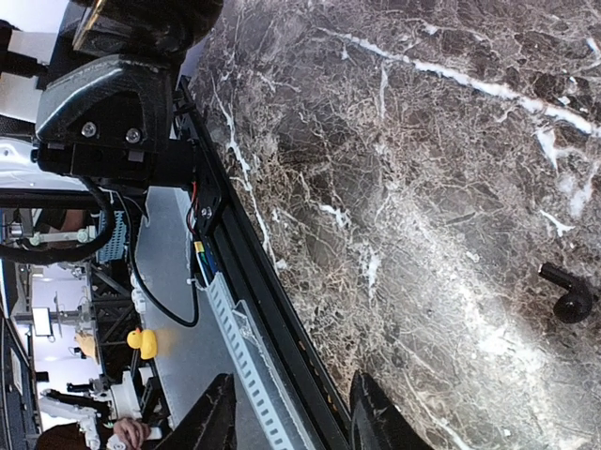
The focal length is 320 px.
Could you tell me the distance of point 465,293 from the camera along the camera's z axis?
5.66 inches

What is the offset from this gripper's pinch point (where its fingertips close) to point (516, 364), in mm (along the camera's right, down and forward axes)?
(107, 14, 25)

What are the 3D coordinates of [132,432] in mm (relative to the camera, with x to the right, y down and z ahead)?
(-435, 568, 683)

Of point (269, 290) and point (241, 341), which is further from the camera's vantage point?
point (241, 341)

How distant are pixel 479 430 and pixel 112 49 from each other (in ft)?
0.743

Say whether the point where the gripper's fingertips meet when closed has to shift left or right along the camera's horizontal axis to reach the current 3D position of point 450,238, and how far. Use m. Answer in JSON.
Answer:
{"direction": "right", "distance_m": 0.081}

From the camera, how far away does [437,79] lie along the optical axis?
0.155m

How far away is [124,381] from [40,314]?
9.045 feet

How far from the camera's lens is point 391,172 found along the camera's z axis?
7.18 inches

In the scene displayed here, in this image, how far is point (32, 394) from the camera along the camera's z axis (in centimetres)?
206.9

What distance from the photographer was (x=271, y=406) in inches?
10.66

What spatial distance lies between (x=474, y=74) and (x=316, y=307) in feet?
0.608

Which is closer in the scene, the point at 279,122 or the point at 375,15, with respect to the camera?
the point at 375,15

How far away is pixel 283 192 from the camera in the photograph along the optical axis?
0.871 ft

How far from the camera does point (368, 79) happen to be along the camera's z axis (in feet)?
0.635

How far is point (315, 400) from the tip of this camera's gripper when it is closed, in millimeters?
161

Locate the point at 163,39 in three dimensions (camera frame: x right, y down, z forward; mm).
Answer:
(-35, -50, 72)

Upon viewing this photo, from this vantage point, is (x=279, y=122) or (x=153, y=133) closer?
(x=153, y=133)

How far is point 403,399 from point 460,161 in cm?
14.1

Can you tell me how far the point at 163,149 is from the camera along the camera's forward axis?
0.446 feet

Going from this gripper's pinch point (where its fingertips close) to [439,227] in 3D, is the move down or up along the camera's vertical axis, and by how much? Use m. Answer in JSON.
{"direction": "up", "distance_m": 0.051}

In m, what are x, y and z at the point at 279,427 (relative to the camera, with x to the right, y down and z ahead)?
(-0.011, 0.190, 0.261)

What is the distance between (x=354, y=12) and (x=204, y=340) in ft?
1.295

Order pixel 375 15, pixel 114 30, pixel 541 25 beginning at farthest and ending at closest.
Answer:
pixel 375 15 > pixel 541 25 > pixel 114 30

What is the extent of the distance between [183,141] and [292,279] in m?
0.236

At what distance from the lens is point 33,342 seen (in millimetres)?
2505

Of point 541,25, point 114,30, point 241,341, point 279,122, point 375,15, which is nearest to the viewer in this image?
point 114,30
